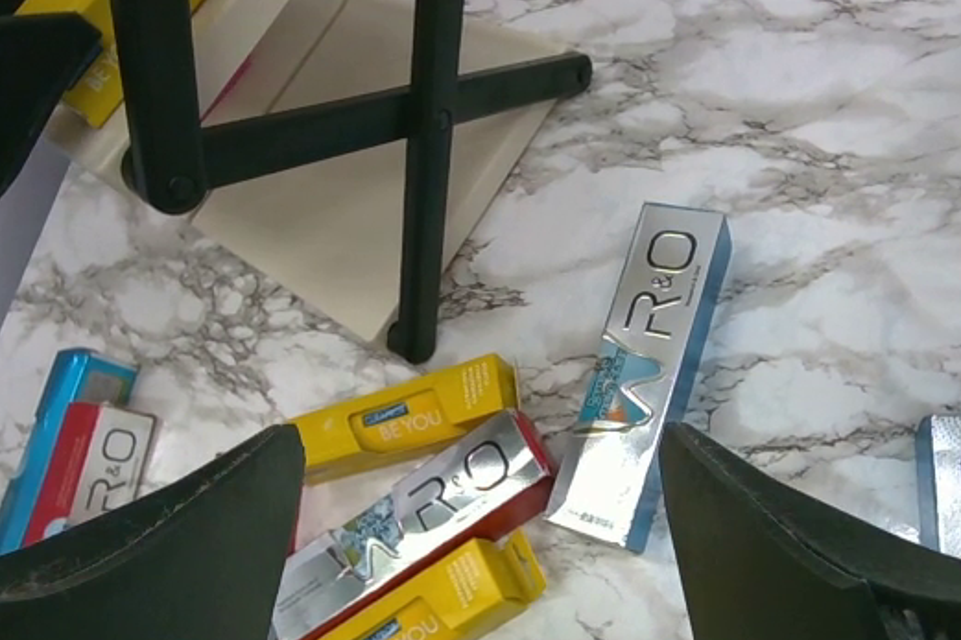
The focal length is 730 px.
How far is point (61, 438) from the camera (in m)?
0.529
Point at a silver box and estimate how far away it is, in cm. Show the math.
Pixel: (605, 495)
Endpoints: (593, 537), (692, 208)
Apparent size = sqrt((692 - 593)**2 + (537 - 208)**2) = 344 px
True size ~ 18.4 cm
Depth = focal length * true size / apparent size = 730 * 18.4 / 344 = 39.0 cm
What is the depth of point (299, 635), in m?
0.408
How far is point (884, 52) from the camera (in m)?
0.427
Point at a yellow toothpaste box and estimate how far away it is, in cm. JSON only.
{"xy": [98, 89], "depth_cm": 29.6}
